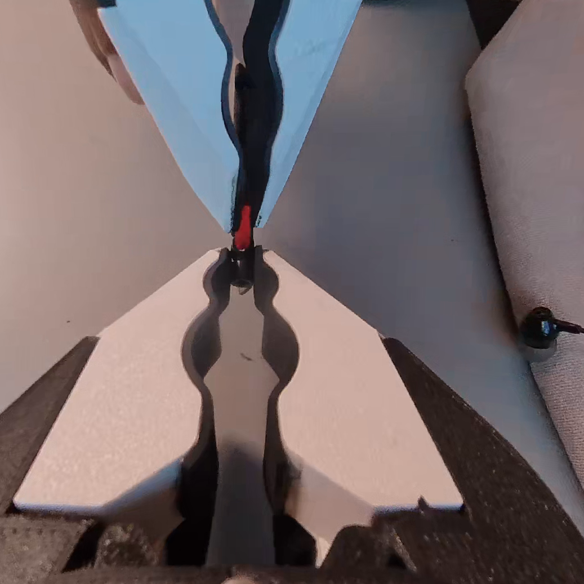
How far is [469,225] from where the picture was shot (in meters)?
0.22

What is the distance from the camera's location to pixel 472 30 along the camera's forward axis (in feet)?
0.94

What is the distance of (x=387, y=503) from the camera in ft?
0.22

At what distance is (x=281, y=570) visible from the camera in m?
0.05

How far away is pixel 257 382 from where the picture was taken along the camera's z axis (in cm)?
16.5

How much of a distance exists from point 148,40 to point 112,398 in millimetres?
73

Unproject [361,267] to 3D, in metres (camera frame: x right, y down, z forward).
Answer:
(0.027, -0.010, 0.198)

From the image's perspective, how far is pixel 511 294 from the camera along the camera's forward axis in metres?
0.21

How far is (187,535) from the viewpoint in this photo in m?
0.14

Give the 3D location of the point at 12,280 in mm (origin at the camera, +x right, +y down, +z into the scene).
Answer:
(-103, -4, 154)

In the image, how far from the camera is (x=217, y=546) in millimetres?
140

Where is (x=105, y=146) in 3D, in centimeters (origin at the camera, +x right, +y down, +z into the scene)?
(-8.2, -6.3, 18.8)

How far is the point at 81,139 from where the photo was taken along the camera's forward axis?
0.19 metres
